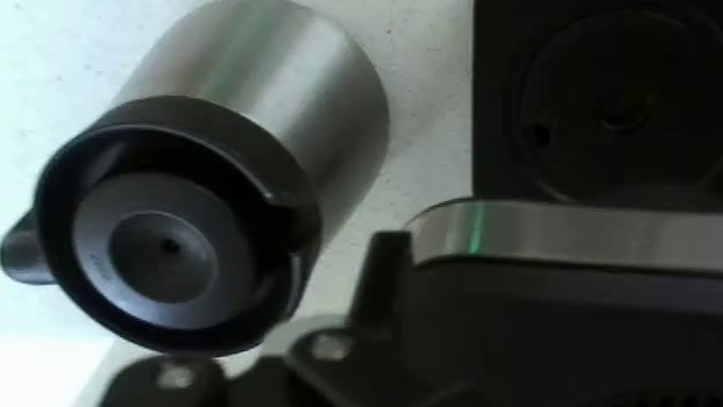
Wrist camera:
Input: How far back from the lens is the pot at pixel 276,69?
Output: 45.5cm
Input: How much depth separates point 580,25 from point 348,299?
Output: 17.6cm
Input: Any idea how far the pot at pixel 276,69 is from point 375,226?
Output: 17.6cm
Input: whats closer to the camera point 375,226 or point 384,297
Output: Point 384,297
Input: depth of point 467,291
Output: 19.0cm
Input: I want the one farther from the camera, point 47,380 or point 688,81.
Output: Point 47,380
